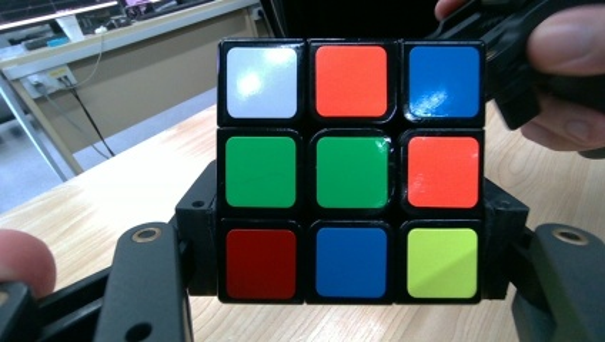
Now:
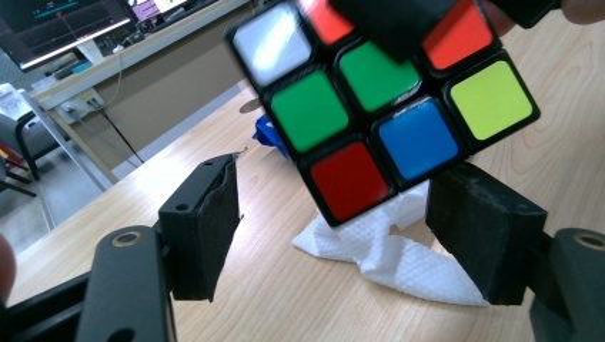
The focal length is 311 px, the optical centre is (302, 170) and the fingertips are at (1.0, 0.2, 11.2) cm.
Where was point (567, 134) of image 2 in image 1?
[535, 180]
